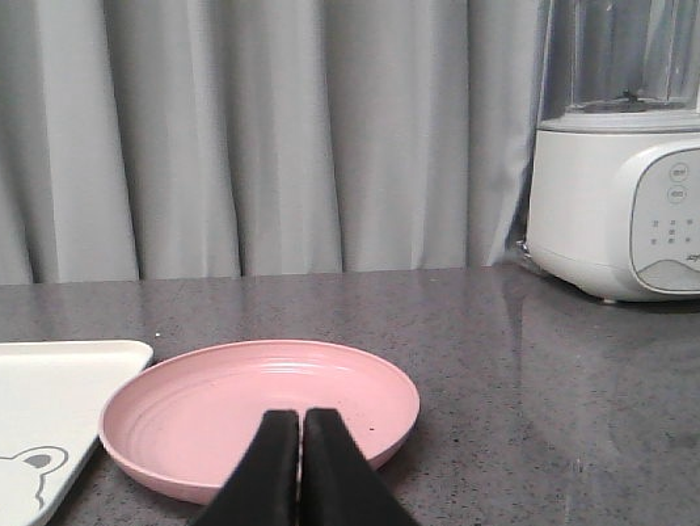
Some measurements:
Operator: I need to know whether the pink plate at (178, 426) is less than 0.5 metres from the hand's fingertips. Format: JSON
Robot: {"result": true}
